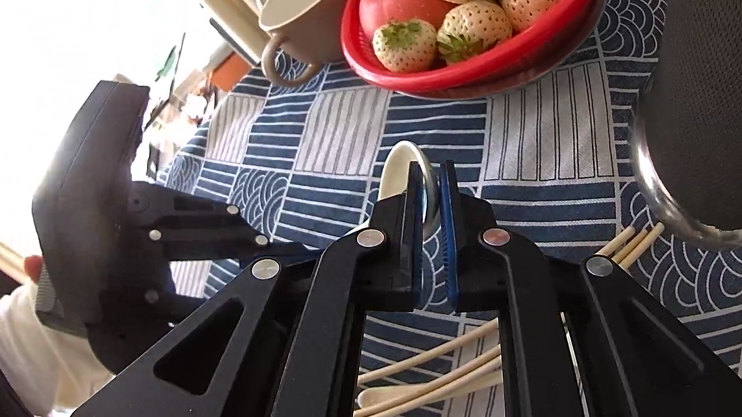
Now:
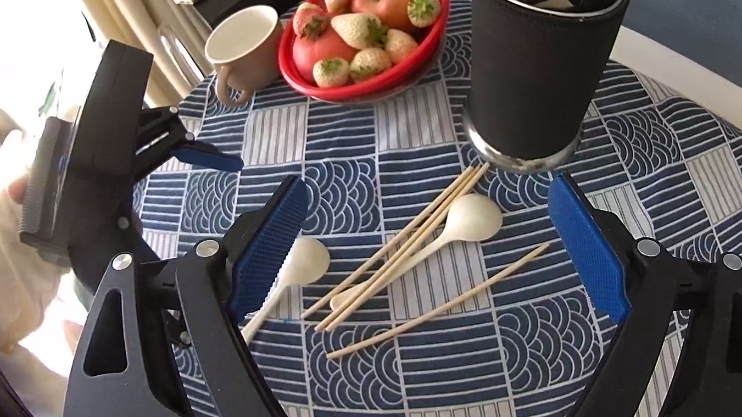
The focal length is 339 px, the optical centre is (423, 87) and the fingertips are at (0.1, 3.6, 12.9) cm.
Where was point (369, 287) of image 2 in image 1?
[418, 398]
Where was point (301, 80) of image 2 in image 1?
[365, 55]
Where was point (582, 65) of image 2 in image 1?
out of view
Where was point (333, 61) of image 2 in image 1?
[406, 25]
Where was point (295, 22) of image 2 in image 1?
out of view
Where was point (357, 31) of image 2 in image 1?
out of view
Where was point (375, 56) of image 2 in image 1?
[479, 17]
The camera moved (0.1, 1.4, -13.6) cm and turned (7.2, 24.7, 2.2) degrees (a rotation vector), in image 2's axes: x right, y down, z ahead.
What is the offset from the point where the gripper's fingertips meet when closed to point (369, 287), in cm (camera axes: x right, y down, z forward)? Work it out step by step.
Same point in image 1: (418, 398)
Lens distortion: too large to triangulate
Depth: about 21.8 cm
Right of the camera: about -4.0 cm
Down from the camera: about 14.8 cm
From the fingertips = (right, down, depth) - fingertips = (-4.0, 14.8, 21.8) - (0.1, 3.6, 12.9) = (-4.1, 11.2, 8.9) cm
Between the fingers? no
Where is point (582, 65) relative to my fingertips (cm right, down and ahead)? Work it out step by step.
Same point in image 1: out of view, so can't triangulate
Depth: about 19.0 cm
Right of the camera: about 9.7 cm
Down from the camera: about -1.4 cm
From the fingertips = (right, down, depth) - fingertips = (9.7, -1.4, 19.0) - (0.1, 3.6, 12.9) = (9.6, -5.0, 6.1) cm
Between the fingers? no
